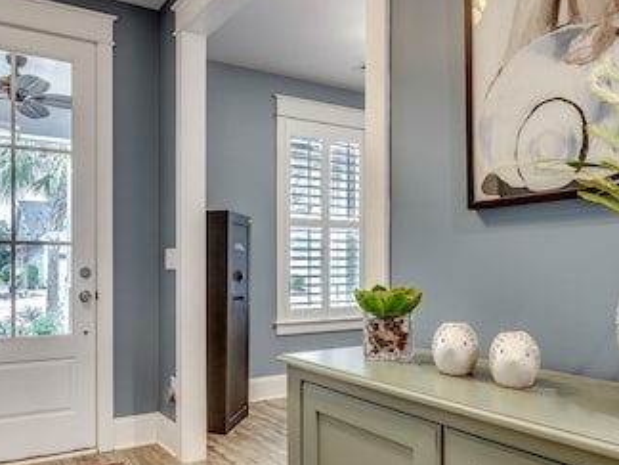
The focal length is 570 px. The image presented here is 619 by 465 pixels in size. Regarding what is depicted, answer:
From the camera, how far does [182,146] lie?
310cm

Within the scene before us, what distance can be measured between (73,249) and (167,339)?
75 cm

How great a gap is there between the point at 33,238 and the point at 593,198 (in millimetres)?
2721

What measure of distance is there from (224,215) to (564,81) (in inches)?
95.8

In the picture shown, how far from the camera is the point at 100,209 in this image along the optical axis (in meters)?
3.12

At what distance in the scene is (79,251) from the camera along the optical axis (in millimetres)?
3053

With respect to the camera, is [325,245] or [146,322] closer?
[146,322]

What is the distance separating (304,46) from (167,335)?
2.20m

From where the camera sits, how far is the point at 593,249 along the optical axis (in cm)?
124

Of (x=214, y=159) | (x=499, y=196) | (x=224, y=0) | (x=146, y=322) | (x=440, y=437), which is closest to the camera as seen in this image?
(x=440, y=437)

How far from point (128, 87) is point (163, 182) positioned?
596 millimetres

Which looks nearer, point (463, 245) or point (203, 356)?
point (463, 245)

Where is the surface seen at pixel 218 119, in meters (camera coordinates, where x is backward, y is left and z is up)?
(-4.31, 0.71, 0.86)

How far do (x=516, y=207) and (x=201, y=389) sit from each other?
223 centimetres

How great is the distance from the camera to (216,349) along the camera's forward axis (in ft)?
11.6

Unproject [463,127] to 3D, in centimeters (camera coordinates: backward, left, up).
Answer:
(-154, -39, 27)

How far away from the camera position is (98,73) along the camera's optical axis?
314 cm

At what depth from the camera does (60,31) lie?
3.03 meters

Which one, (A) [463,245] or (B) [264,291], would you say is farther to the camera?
(B) [264,291]

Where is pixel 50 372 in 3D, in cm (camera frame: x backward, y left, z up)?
(-297, 141, -76)

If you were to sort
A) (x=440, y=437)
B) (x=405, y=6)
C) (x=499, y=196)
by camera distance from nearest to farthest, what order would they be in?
(x=440, y=437) → (x=499, y=196) → (x=405, y=6)

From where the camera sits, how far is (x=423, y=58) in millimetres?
1653

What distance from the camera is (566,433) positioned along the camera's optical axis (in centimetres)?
87
